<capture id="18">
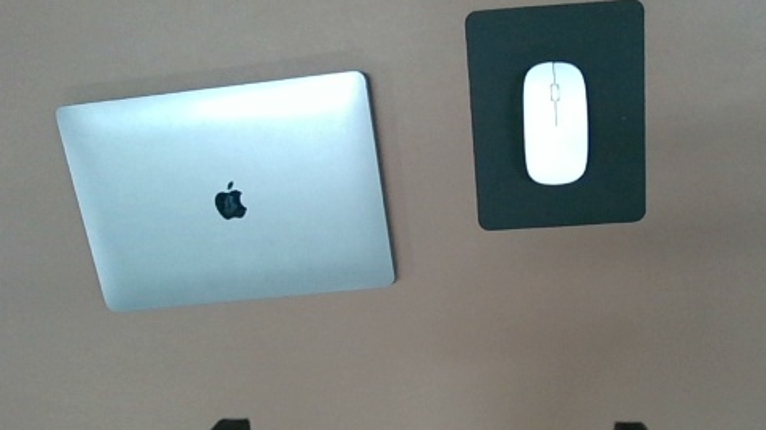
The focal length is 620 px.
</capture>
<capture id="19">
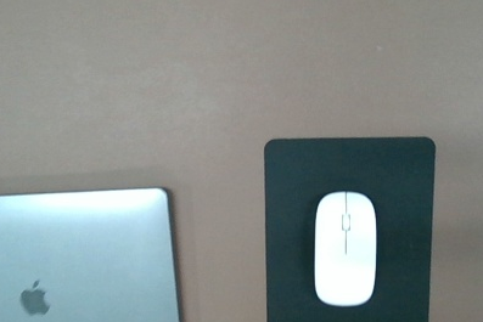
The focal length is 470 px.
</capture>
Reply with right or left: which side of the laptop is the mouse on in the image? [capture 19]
Right
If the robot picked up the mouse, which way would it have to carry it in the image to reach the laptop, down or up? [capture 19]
Down
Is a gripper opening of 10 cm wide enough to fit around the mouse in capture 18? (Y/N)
Y
